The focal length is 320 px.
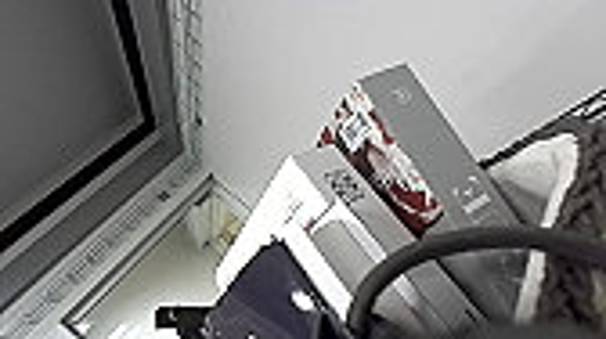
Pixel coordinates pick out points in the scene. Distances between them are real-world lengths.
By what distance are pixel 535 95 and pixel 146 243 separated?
1490 mm

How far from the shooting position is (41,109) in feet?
3.90

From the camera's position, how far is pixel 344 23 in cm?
60.8

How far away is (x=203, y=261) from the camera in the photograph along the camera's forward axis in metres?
2.71

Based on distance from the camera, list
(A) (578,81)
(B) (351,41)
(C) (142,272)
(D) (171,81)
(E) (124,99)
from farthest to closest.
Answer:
(C) (142,272) → (E) (124,99) → (D) (171,81) → (B) (351,41) → (A) (578,81)

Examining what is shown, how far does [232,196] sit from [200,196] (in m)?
0.17

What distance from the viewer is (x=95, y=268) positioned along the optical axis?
133.6cm

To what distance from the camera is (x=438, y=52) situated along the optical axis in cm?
53.9

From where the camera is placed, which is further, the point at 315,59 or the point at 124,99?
the point at 124,99

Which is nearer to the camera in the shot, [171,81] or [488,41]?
[488,41]

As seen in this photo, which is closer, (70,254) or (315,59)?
(315,59)

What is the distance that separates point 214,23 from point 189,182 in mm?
909

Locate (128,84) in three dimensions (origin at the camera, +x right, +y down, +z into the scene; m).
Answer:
(-0.778, -0.410, 1.470)

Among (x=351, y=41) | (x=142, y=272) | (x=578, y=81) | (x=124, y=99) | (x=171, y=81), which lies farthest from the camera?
(x=142, y=272)

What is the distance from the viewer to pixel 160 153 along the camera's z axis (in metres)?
1.57

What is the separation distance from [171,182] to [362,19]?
4.119 feet

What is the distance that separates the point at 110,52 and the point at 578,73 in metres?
1.46

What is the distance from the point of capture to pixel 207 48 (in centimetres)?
93.4

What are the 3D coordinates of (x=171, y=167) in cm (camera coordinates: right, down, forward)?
(-60.7, -2.3, 155.6)

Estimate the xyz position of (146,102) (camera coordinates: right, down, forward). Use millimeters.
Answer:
(-742, -349, 1574)

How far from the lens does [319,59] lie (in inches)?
27.71

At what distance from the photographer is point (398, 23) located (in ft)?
1.79

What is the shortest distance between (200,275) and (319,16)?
2.50 m
